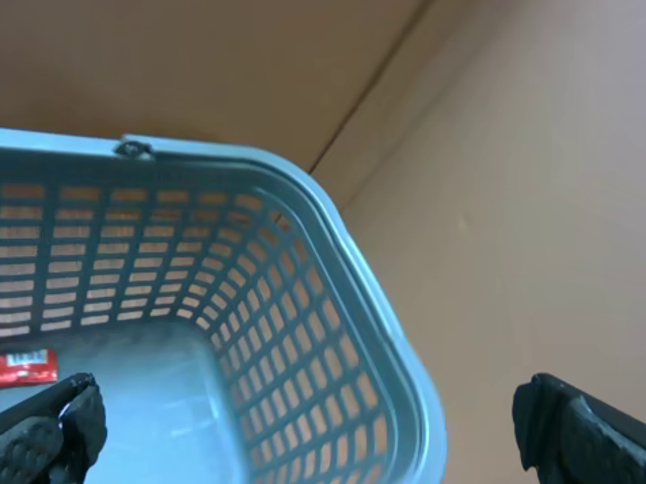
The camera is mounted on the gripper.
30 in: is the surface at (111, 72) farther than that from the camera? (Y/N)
N
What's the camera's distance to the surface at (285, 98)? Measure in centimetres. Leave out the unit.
57
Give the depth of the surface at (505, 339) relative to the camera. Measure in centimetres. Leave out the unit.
55
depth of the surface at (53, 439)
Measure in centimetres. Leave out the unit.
8
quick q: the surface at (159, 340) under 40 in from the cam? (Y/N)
Y
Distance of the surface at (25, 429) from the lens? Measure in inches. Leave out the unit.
3
